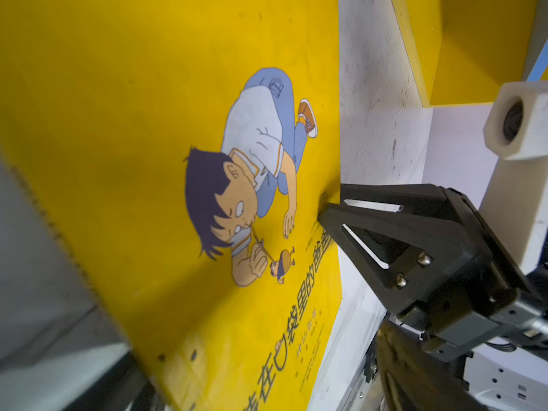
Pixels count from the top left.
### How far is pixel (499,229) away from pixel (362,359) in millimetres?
roughly 344mm

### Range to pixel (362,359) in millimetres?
That's 394mm.

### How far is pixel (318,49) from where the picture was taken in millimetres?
Pixel (318,49) sits about 121mm away.

